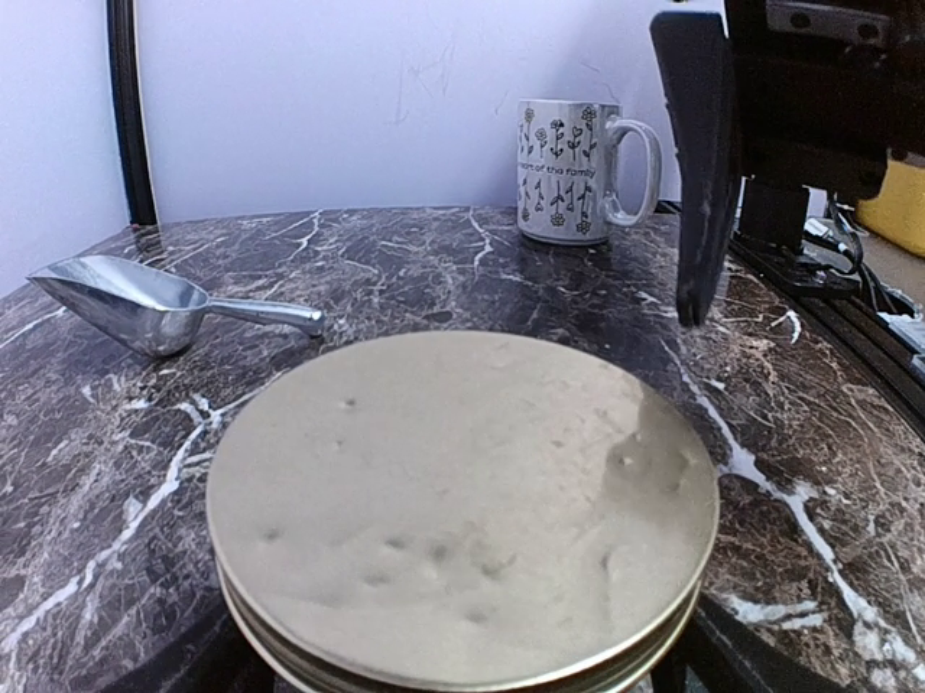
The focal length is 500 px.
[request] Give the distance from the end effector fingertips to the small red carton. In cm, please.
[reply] I'd need a view that shows the small red carton, and this one doesn't.
